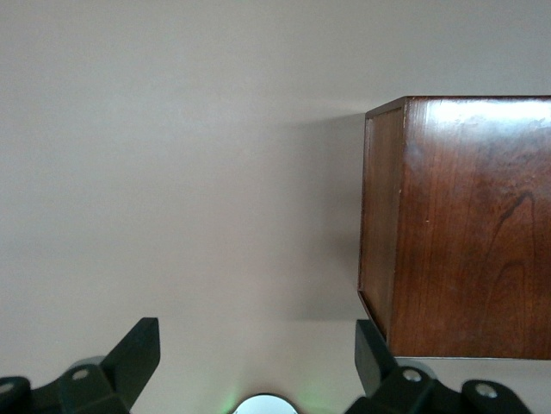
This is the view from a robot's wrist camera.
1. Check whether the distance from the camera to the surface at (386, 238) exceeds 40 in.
No
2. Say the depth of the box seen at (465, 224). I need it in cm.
41.7 cm
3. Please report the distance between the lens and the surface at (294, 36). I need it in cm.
57.9 cm
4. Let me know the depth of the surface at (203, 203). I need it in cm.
64.1 cm
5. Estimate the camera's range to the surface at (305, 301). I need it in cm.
67.3 cm
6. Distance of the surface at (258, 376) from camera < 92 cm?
Yes
